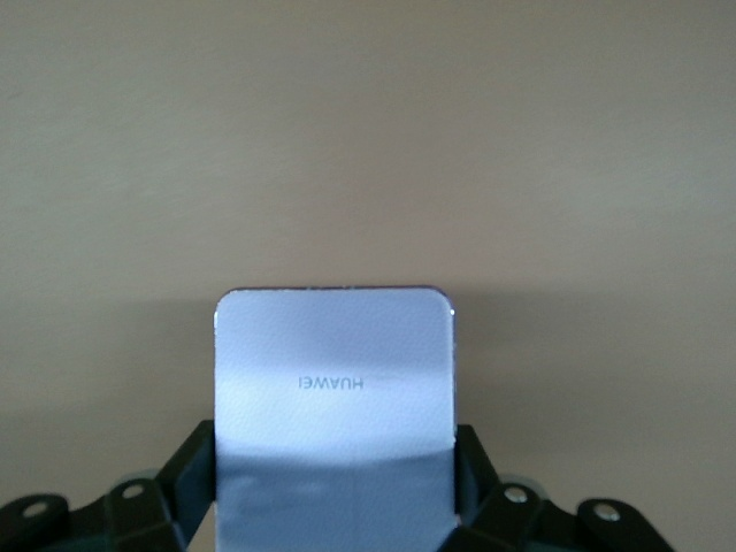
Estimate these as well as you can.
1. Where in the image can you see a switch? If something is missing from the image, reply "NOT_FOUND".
NOT_FOUND
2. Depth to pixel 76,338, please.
about 20.9 centimeters
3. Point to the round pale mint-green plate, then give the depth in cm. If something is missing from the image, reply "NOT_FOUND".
NOT_FOUND
